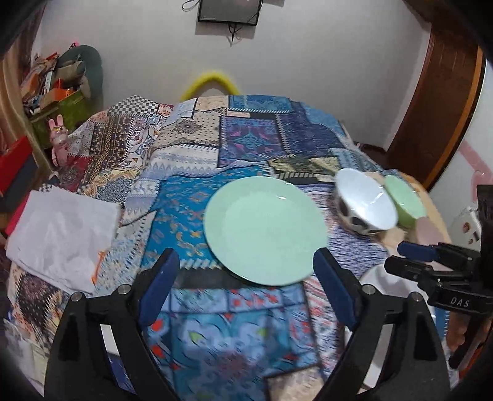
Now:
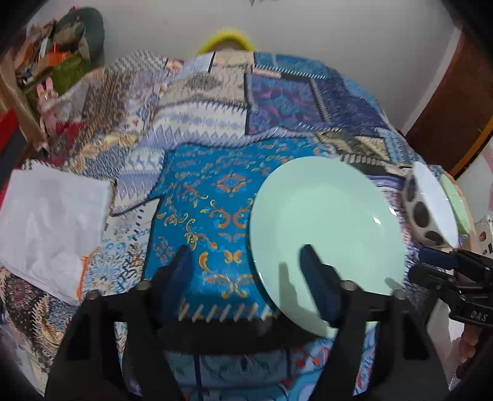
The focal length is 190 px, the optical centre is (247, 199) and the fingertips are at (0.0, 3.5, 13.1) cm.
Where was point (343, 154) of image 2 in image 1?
[279, 173]
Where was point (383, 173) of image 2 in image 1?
[314, 182]
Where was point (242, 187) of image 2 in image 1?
[205, 199]
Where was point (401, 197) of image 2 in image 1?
[331, 198]
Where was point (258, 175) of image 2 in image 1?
[215, 191]
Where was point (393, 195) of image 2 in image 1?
[323, 197]
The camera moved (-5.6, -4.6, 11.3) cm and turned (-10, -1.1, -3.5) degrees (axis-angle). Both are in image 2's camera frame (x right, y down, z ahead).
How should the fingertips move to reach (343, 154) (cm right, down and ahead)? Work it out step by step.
In image 1: (279, 173)
Lens distortion: too large to triangulate
Depth ≈ 22.6 cm
Right of the camera ≈ 13.0 cm
Down from the camera ≈ -6.0 cm
From the fingertips = (right, down, depth) − fingertips = (13.0, -6.0, 22.6) − (0.0, 3.5, 13.1) = (13.0, -9.5, 9.5) cm
Would closing now pinch that exact spot? no
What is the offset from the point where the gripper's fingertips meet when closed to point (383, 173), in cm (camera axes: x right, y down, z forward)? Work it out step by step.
In image 1: (314, 182)
Lens distortion: too large to triangulate
Depth ≈ 21.5 cm
Right of the camera ≈ 19.2 cm
Down from the camera ≈ -3.7 cm
From the fingertips = (right, down, depth) − fingertips = (19.2, -3.7, 21.5) − (0.0, 3.5, 13.1) = (19.2, -7.2, 8.4) cm
Would closing now pinch that exact spot? no
